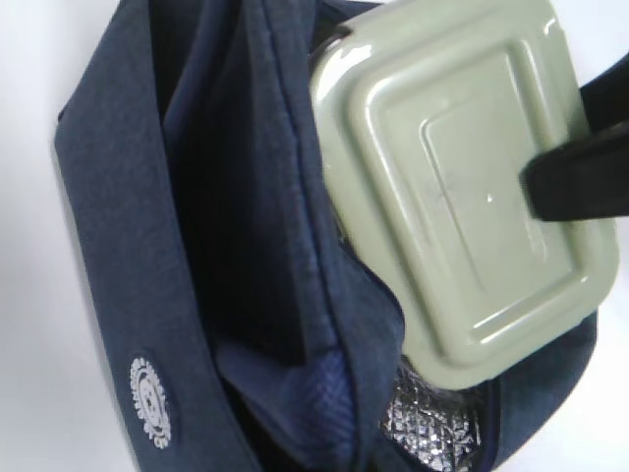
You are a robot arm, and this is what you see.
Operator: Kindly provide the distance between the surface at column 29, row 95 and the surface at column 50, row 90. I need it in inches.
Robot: 0.4 in.
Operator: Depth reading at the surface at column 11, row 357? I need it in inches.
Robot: 9.1 in.
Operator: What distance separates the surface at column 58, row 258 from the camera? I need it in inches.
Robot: 9.8 in.
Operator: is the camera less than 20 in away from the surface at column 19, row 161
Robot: Yes.
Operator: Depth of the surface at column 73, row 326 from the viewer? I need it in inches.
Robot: 9.6 in.
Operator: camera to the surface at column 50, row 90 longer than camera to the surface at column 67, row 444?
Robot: Yes.
